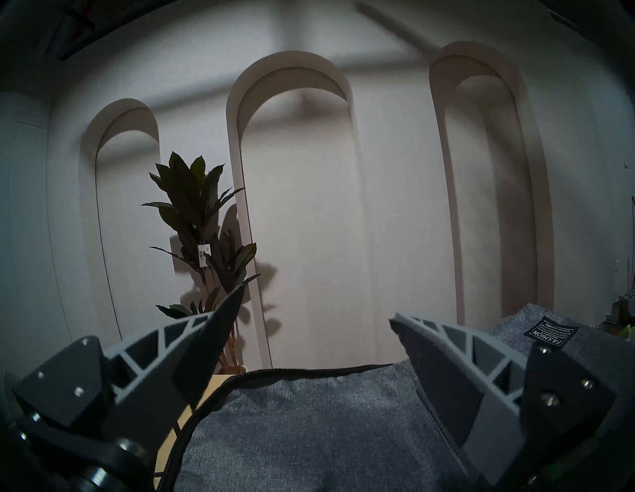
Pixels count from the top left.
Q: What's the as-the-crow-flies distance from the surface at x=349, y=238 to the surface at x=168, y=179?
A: roughly 3.7 ft
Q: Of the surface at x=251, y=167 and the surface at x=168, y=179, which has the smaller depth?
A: the surface at x=168, y=179
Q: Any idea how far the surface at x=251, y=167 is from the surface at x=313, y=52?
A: roughly 2.7 ft
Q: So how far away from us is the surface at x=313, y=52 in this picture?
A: roughly 4.5 ft
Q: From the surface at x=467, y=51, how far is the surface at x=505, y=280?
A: roughly 5.5 ft
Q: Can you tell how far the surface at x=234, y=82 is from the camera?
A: roughly 4.6 ft
